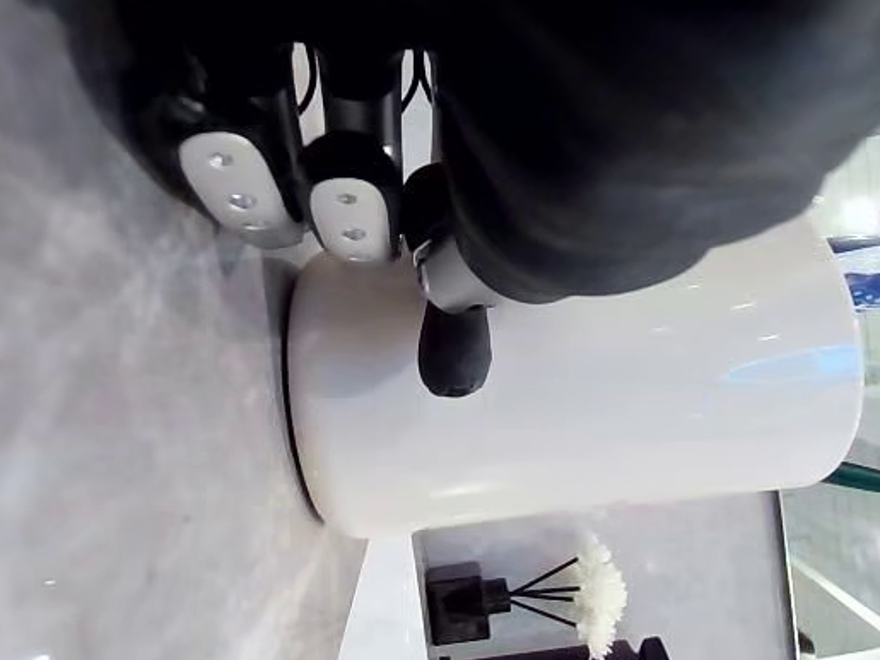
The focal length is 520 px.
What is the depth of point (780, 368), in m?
0.14
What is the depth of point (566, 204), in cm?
6.4
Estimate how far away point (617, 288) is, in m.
0.08
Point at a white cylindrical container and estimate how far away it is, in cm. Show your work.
Pixel: (708, 382)
Edges: (291, 401), (860, 354)
Size in pixels = √((860 − 291)² + (401 − 354)²) = 571 px
Actual size ≈ 15.2 cm
Depth = focal length × actual size / size in pixels = 520 × 15.2 / 571 = 13.8 cm
